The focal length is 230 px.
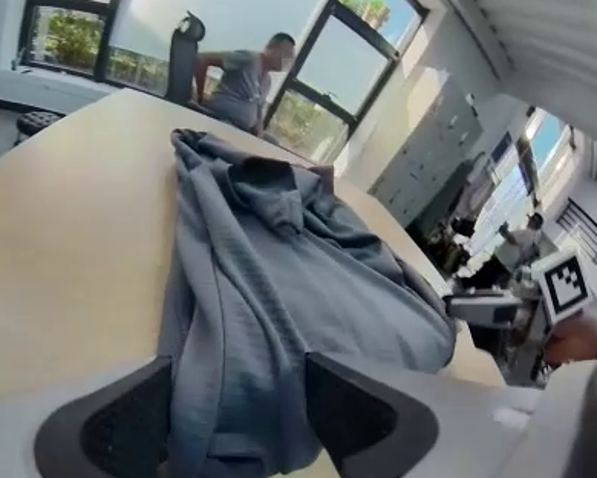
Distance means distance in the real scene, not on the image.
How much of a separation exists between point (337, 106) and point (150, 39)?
1.865 metres

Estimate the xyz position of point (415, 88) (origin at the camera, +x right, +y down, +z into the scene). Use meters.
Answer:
(1.104, -1.310, 1.854)

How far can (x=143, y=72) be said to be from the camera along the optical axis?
1459 mm

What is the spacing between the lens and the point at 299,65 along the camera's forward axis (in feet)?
6.162

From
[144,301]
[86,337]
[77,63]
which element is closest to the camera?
[86,337]

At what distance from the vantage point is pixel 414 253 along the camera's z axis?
0.686 m

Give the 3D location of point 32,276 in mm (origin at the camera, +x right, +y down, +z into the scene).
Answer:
(-170, 25, 86)

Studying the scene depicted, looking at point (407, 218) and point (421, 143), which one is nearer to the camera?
point (421, 143)

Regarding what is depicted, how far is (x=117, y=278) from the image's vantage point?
132 mm

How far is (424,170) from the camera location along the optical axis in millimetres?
2154

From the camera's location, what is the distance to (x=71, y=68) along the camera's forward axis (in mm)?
1115

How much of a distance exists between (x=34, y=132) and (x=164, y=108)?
1267mm

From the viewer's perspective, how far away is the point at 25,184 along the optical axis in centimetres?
11.5

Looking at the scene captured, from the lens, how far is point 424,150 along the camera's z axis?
78.87 inches

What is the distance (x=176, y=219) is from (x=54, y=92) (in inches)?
88.68

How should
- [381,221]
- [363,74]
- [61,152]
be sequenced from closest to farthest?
[61,152] < [381,221] < [363,74]

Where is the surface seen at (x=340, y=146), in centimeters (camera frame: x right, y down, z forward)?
(49.0, -101.3, 252.8)

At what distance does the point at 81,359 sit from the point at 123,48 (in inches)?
95.97

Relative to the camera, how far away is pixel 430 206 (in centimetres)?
289.0

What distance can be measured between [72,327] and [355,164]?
2.443m

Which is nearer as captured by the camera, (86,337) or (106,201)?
(86,337)

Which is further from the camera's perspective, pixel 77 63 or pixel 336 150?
pixel 336 150

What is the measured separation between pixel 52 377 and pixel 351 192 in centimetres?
84.2
